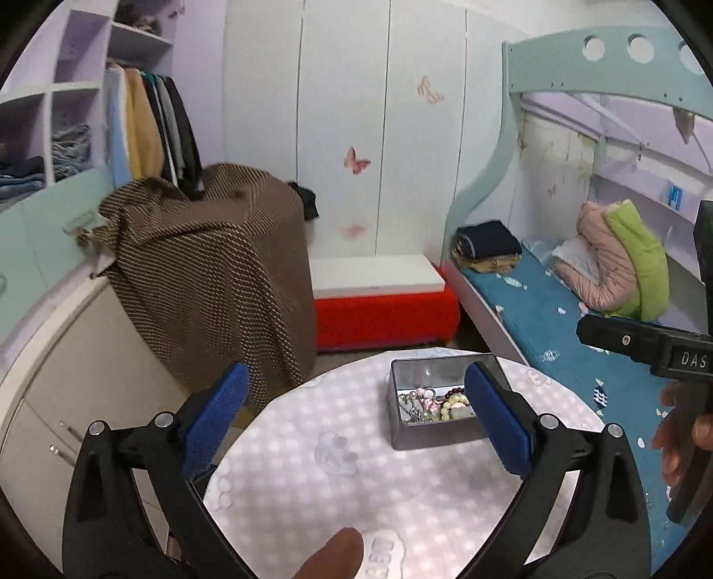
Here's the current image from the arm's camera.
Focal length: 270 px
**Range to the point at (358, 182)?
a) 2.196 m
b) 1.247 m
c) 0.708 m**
b)

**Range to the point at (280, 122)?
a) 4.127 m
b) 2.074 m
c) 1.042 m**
c)

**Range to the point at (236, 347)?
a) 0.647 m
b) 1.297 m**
a)

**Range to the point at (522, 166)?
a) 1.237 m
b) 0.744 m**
a)

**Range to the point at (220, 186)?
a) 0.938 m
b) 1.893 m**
a)

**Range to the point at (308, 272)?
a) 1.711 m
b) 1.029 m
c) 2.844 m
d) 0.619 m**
b)

